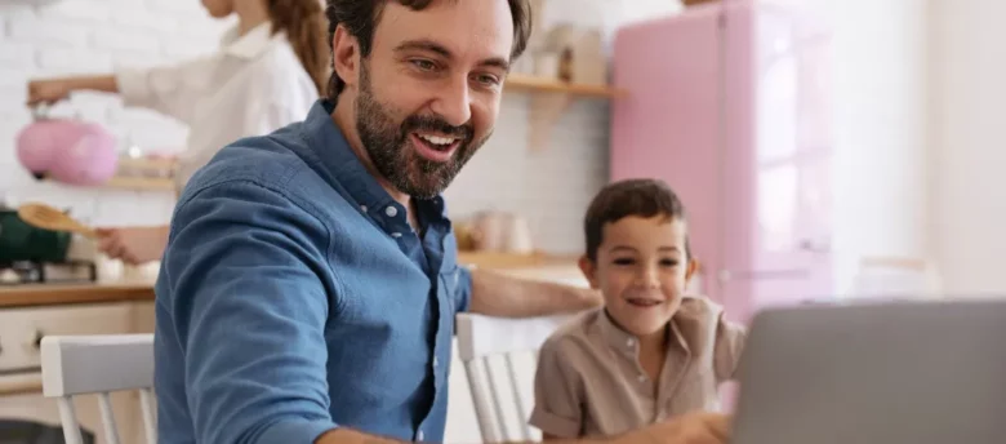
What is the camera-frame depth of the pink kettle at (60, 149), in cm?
209.0
